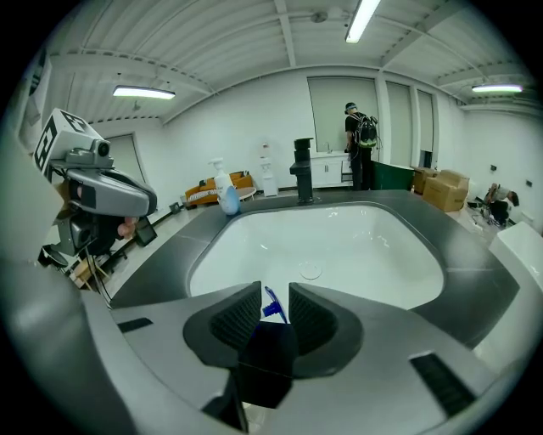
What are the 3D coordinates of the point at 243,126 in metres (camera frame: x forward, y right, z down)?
(2.519, -0.702, -2.145)

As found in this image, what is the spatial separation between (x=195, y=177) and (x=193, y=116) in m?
1.676

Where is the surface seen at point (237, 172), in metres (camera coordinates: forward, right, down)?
(3.052, -0.941, -1.181)

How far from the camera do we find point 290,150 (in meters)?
2.661

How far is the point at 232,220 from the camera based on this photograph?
379mm

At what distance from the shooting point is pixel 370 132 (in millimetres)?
1478

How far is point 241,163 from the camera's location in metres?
2.971

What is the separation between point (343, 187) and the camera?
261.2 cm

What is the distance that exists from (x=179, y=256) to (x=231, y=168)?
3268mm

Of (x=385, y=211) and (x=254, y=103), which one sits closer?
(x=385, y=211)

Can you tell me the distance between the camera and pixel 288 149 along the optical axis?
104.57 inches

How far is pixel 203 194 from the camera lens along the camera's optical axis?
2.942 meters

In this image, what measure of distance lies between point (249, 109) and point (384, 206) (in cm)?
327.9

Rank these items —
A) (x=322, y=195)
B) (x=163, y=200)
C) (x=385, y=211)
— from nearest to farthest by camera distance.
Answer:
(x=385, y=211) → (x=322, y=195) → (x=163, y=200)

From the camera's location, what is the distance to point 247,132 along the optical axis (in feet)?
8.494

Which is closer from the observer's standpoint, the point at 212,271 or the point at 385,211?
the point at 212,271

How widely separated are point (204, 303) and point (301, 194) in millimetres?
368

